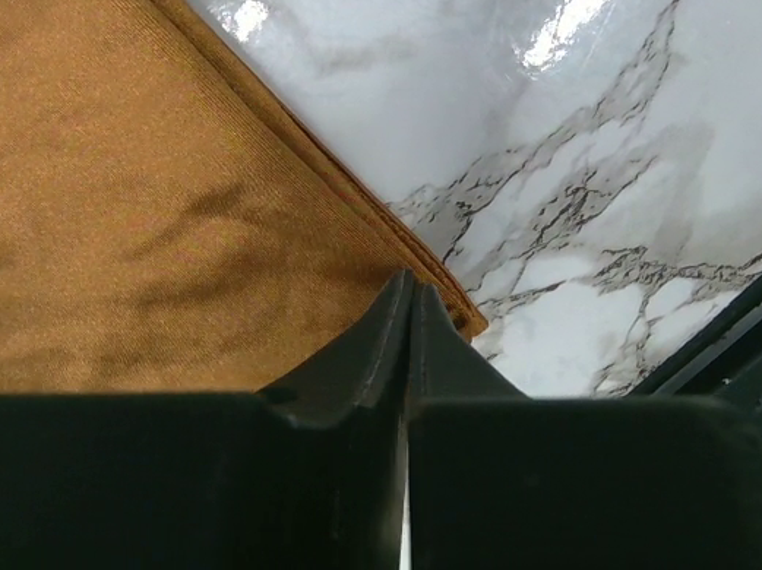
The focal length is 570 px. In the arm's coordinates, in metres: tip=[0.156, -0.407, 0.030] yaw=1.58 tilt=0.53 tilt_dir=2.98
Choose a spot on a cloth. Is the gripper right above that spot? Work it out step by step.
Cloth: at (167, 240)
Spot straight below the gripper: (409, 279)
Offset right in the image ≈ -0.064 m
Offset up in the image ≈ 0.015 m
Image right, in the arm's axes = (cos(yaw), sin(yaw)) = (cos(1.58), sin(1.58)) = (-0.009, 1.000)
Image up, in the arm's axes = (-sin(yaw), cos(yaw)) = (-1.000, -0.009)
Move = offset right × image right + offset up × image up = -0.064 × (-0.009, 1.000) + 0.015 × (-1.000, -0.009) = (-0.014, -0.064) m
Target = tip + move = (0.156, -0.407) + (-0.014, -0.064) = (0.142, -0.471) m
Length of the move = √((-0.014)² + (-0.064)²) = 0.066 m
Lined up (within 0.02 m)? 0.066 ≥ 0.02, so no
